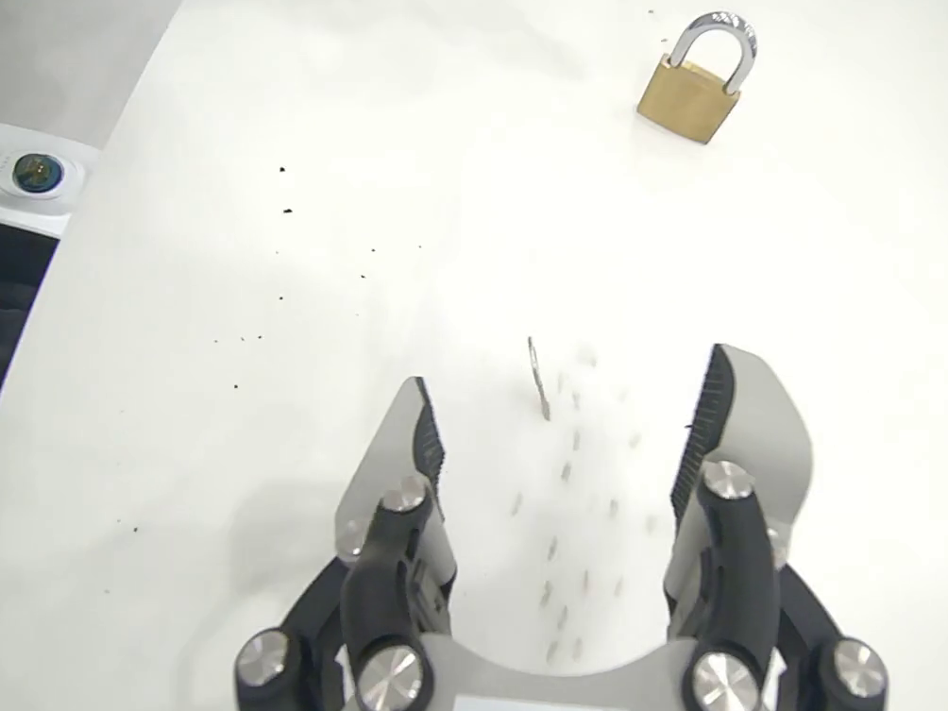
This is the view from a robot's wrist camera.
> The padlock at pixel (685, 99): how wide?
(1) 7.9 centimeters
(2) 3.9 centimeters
(2)
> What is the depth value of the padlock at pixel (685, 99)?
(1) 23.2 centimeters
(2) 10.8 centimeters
(1)
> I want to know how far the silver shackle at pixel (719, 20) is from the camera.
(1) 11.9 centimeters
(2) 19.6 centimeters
(2)
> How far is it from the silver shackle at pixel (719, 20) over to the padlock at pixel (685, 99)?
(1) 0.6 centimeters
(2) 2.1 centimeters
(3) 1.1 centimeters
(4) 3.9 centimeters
(4)
